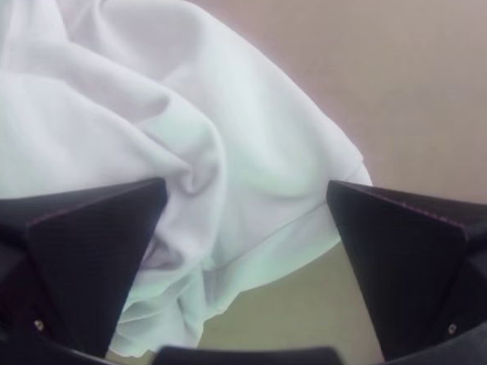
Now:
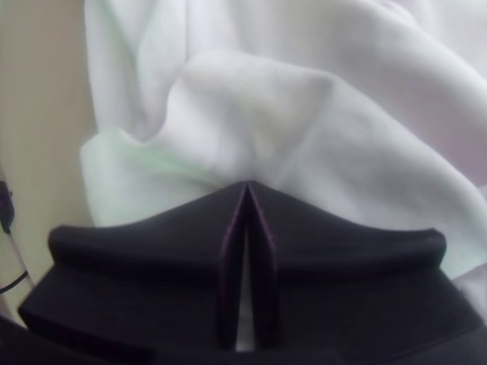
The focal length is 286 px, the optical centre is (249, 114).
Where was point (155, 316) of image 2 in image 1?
on the gripper
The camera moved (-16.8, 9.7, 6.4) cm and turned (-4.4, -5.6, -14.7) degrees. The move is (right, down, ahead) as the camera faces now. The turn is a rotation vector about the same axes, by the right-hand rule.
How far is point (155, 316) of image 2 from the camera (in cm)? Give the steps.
In image 1: it moves with the camera, so can't triangulate
Depth ≈ 3.0 cm
